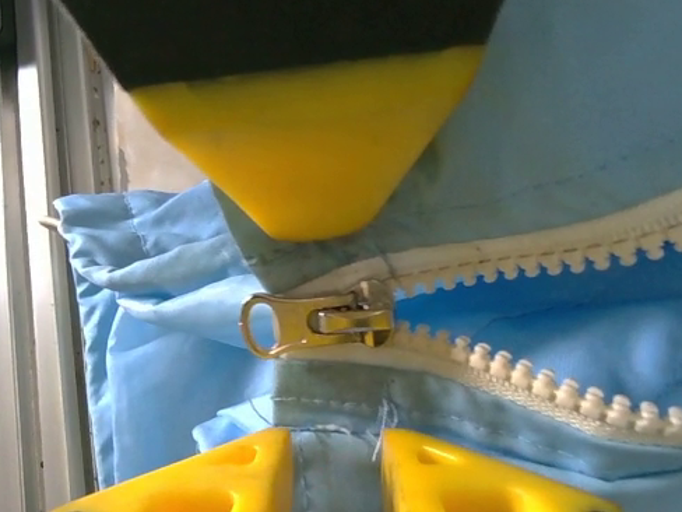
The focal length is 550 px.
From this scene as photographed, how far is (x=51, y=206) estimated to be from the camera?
0.229 m

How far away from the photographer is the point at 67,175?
0.762 ft

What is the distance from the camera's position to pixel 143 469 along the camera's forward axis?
0.637ft

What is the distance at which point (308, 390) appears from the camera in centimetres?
9.4

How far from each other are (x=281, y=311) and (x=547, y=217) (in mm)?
44

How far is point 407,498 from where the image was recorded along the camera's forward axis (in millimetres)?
67

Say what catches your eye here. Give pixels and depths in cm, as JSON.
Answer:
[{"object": "teeth", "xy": [562, 393], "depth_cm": 9.2}, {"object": "gold zipper slider", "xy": [320, 322], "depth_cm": 8.9}]

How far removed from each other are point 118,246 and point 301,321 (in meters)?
0.100

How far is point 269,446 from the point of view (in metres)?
0.081

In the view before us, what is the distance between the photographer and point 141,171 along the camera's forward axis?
230mm

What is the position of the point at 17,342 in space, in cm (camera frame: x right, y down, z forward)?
(-12.9, 3.4, 21.6)

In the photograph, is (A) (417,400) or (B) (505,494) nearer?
(B) (505,494)

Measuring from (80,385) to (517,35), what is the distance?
0.201 meters

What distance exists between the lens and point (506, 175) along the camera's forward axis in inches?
3.35

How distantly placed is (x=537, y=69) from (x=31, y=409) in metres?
0.215

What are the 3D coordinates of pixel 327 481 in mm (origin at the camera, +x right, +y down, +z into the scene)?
(-2, 38, 93)

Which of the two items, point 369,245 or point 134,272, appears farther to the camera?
point 134,272

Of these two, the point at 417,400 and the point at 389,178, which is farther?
the point at 417,400
